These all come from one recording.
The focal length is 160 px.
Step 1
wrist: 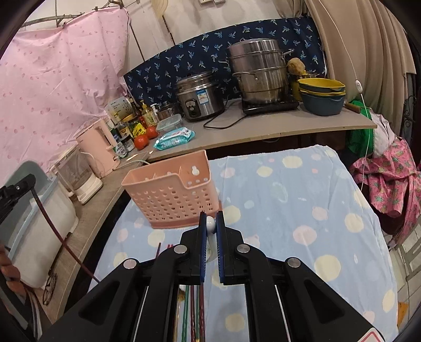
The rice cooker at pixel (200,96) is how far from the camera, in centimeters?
78.1 cm
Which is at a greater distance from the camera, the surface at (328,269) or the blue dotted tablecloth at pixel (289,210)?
the blue dotted tablecloth at pixel (289,210)
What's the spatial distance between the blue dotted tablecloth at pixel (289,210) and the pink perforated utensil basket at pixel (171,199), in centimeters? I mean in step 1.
25.0 cm
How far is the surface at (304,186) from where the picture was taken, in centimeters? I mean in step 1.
35.5 cm
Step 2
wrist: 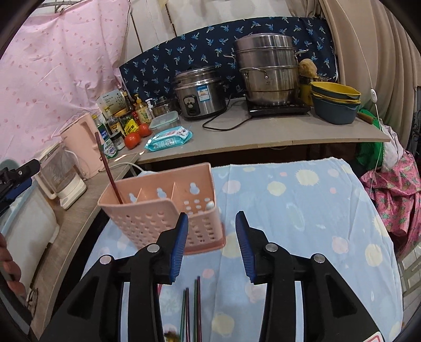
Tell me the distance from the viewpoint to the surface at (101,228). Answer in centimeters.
39.8 cm
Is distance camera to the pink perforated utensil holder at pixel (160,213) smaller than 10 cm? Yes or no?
no
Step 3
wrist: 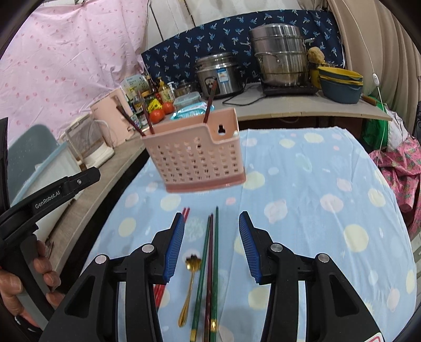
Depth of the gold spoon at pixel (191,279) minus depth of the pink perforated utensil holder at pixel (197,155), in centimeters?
-8.8 cm
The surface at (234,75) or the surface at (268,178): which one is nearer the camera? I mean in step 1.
the surface at (268,178)
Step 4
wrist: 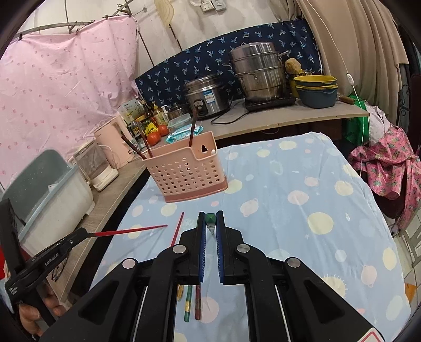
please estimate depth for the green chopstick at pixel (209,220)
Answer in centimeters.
11.5 cm
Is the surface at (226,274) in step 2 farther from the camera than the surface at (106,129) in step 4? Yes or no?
no
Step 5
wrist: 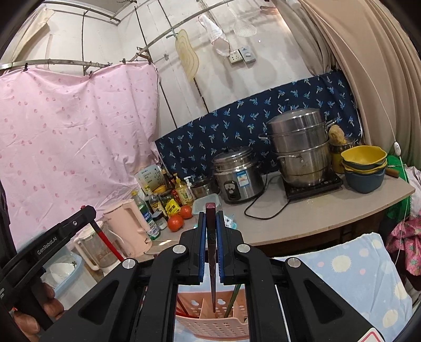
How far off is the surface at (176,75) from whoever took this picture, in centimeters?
107.1 cm
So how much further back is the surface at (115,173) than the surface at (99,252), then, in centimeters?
29.1 cm
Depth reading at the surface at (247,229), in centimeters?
61.2 cm
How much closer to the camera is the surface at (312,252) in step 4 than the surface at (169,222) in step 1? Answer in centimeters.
14.8 cm
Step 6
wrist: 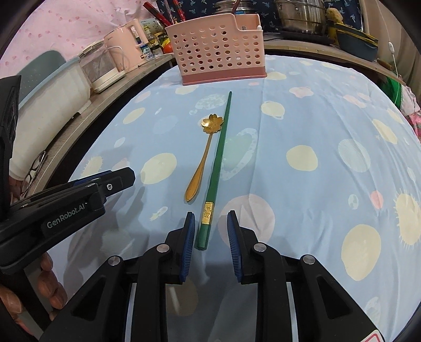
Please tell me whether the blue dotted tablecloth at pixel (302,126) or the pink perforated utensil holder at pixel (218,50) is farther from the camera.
the pink perforated utensil holder
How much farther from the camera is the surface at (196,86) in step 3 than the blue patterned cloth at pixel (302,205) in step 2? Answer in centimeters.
69.2 cm
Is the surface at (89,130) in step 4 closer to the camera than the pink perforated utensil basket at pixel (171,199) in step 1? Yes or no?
no
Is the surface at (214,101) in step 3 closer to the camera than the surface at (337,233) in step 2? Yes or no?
no
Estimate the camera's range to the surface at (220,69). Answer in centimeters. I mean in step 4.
98.9 cm
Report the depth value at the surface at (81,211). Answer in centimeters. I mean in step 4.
44.7 cm
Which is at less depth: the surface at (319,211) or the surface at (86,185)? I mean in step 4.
the surface at (319,211)
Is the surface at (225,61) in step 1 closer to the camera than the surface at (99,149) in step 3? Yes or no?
no
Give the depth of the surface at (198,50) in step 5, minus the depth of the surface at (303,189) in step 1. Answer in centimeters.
60.5 cm
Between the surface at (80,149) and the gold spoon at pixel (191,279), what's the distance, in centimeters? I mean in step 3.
70.1 cm
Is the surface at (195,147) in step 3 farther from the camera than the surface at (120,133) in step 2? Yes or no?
no
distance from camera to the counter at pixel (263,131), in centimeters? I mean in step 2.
54.6 cm
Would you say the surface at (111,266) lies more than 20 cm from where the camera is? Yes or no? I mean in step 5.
yes
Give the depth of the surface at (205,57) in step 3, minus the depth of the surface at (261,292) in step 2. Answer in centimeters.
51.0 cm
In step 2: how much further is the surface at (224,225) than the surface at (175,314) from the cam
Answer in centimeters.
12.5 cm
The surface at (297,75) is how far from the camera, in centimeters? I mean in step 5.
84.0 cm
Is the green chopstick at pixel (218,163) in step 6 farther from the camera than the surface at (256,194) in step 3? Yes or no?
no
